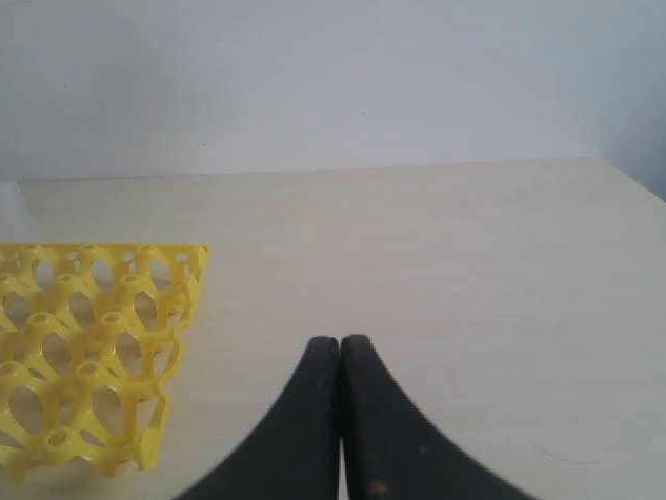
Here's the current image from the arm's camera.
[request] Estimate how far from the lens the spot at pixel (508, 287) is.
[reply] Somewhere near 471 millimetres.
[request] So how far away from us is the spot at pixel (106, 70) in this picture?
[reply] Looks like 619 millimetres.
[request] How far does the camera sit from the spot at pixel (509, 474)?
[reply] 316 millimetres from the camera.
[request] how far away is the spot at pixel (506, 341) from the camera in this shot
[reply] 411 millimetres or so.
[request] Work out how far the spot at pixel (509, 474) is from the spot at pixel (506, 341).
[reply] I get 117 millimetres.
